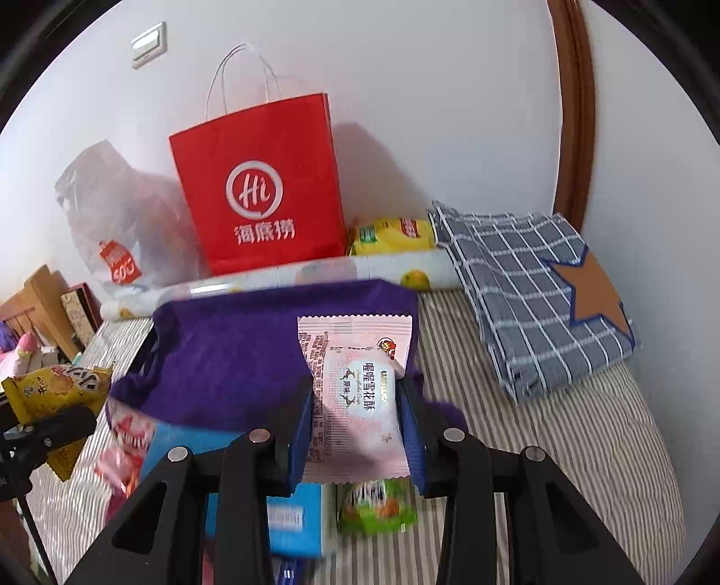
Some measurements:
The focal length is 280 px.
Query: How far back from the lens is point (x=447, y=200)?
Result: I'd say 46.4 cm.
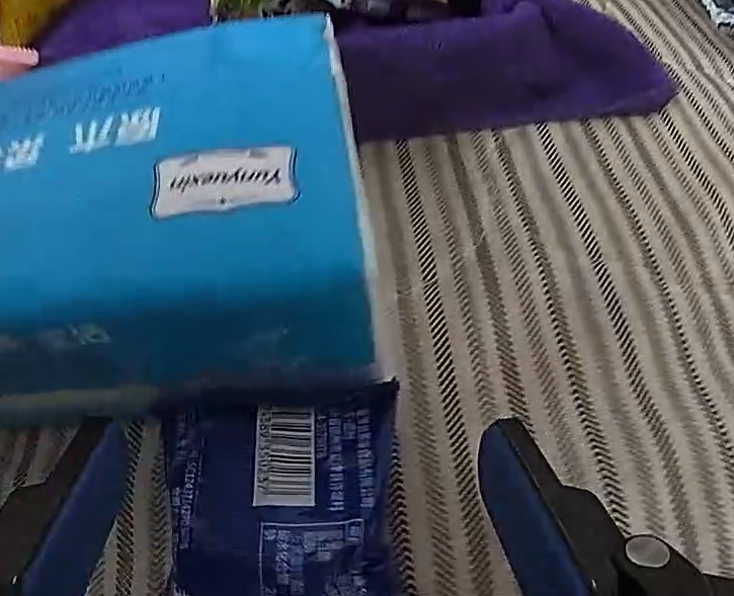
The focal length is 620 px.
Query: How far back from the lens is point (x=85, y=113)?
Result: I'd say 12.5 cm.
